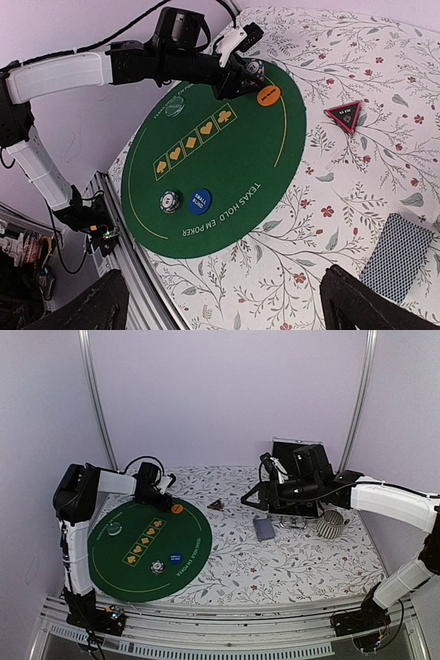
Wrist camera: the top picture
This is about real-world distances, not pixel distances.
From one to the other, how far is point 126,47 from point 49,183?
1.004 feet

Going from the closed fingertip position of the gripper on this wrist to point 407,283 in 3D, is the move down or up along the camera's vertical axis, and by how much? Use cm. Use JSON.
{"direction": "down", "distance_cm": 7.7}

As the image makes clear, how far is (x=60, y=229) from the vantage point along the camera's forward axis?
0.702m

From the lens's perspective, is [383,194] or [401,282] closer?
[401,282]

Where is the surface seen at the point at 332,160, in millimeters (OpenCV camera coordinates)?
(163, -4, 315)

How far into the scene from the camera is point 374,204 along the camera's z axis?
0.842 feet

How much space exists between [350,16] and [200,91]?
0.412 meters

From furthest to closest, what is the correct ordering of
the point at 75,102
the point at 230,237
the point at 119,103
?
the point at 119,103, the point at 75,102, the point at 230,237

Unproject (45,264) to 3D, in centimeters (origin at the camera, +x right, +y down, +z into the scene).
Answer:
(-66.4, 38.2, 65.9)

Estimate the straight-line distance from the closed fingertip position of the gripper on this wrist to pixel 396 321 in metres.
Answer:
0.071

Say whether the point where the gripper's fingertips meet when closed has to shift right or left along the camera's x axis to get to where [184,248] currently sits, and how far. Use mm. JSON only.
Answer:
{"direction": "left", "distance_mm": 65}

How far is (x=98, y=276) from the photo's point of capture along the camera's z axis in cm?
48.9

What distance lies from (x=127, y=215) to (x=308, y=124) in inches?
17.21

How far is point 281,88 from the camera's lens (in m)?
0.425

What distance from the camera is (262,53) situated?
50.6 centimetres

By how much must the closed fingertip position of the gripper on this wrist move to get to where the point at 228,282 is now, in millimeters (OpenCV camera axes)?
(10, 125, 228)

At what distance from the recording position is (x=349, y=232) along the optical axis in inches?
10.27

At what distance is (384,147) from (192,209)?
33.1 centimetres

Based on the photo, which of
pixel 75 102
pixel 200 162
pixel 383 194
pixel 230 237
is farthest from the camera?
pixel 75 102

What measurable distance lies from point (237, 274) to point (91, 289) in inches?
11.15

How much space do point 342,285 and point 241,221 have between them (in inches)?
11.07

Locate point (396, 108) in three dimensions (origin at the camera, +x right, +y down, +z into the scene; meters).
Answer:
(0.269, -0.085, 0.284)

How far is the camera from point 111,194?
1.969ft

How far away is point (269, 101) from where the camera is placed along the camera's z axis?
425 mm

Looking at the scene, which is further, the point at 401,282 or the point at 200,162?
the point at 200,162

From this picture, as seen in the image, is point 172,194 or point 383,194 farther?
point 172,194

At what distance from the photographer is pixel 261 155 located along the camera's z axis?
386 millimetres
